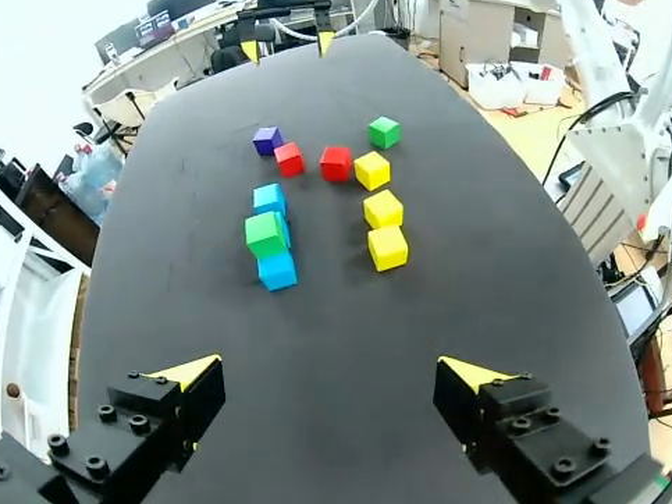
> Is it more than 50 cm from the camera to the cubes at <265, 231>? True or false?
False
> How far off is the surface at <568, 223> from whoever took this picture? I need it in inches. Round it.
Roughly 11 in.
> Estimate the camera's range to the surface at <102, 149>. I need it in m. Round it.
1.46 m or so.
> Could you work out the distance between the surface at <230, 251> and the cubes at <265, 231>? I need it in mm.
About 93 mm, straight-line.
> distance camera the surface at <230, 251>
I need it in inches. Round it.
It's 13 in away.
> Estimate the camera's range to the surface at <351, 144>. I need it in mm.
Close to 398 mm.
